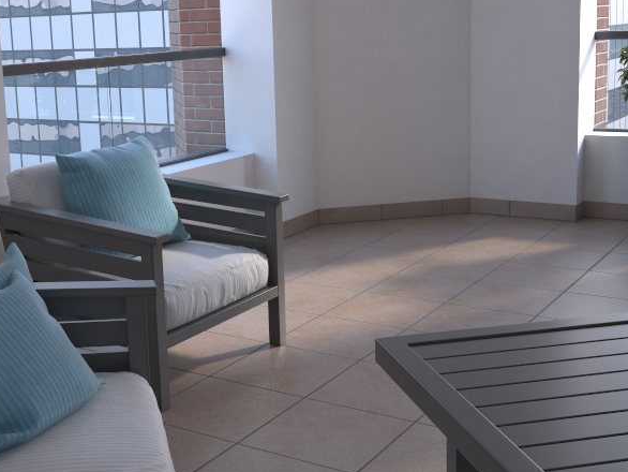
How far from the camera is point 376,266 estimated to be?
4862 mm

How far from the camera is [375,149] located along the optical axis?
19.1 feet

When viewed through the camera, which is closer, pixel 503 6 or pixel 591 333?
pixel 591 333

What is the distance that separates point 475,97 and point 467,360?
3908mm

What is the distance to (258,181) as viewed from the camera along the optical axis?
215 inches

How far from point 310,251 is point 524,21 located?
190 centimetres

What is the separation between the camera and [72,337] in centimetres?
241

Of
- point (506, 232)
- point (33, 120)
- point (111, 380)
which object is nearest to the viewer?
point (111, 380)

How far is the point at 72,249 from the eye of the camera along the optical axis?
10.4ft

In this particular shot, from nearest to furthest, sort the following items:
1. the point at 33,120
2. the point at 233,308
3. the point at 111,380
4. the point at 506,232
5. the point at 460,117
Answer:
the point at 111,380 → the point at 233,308 → the point at 33,120 → the point at 506,232 → the point at 460,117

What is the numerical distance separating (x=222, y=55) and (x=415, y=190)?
1.49 metres

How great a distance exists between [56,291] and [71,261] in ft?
2.86

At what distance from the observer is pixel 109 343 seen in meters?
2.44

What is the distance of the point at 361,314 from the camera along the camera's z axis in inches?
161

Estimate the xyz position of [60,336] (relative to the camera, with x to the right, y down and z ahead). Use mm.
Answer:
(-572, 227, 2126)

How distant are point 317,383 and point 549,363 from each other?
128 centimetres

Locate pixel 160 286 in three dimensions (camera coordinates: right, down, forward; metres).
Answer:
(-0.50, 0.16, 3.05)

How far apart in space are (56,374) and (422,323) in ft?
7.15

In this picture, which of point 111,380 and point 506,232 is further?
point 506,232

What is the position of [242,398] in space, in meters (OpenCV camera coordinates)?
(-0.24, 0.55, 3.23)

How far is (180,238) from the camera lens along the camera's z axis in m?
3.66

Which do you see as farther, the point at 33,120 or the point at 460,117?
the point at 460,117

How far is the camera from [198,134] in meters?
5.28
